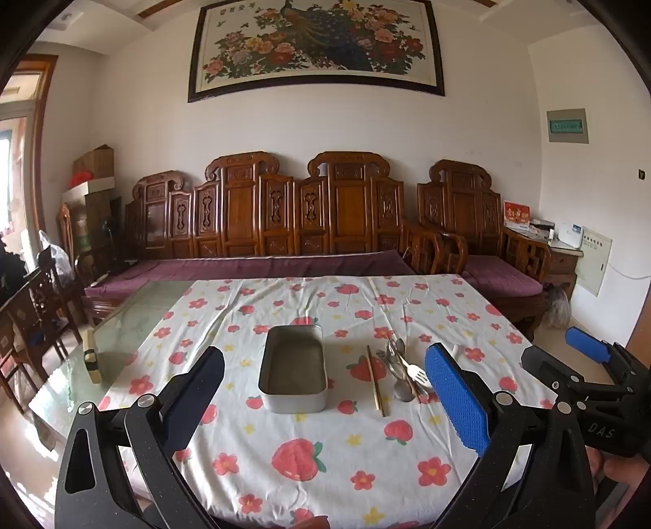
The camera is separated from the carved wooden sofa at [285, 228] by 153 cm.
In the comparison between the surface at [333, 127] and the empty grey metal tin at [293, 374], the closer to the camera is the empty grey metal tin at [293, 374].
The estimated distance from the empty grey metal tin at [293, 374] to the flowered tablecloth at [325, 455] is 20 cm.
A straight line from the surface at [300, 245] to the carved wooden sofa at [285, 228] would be 15 cm long.
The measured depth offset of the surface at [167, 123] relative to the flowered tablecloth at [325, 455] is 101 cm.
